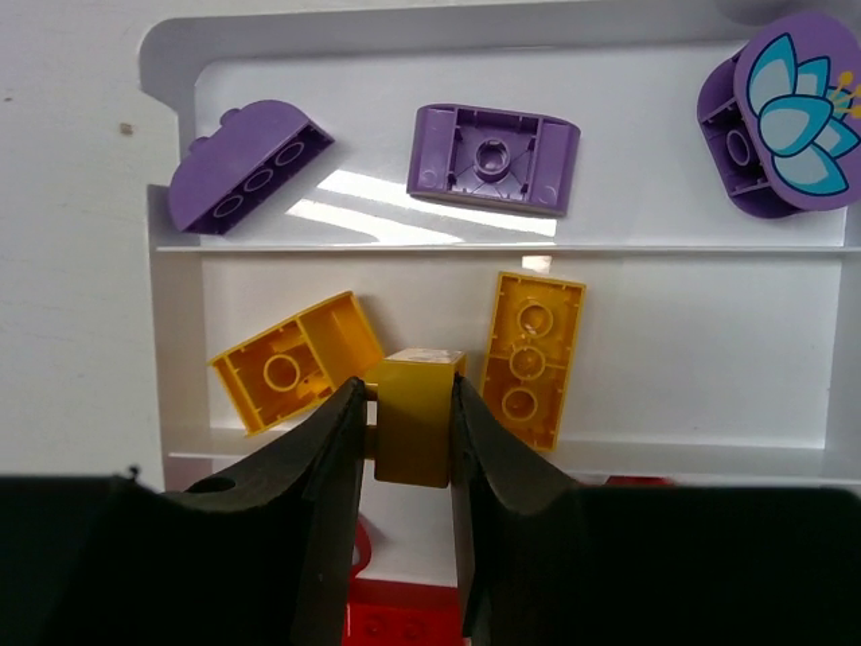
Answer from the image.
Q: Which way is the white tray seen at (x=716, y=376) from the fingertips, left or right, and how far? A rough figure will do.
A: Right by 5 inches
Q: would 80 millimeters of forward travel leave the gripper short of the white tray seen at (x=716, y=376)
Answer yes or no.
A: No
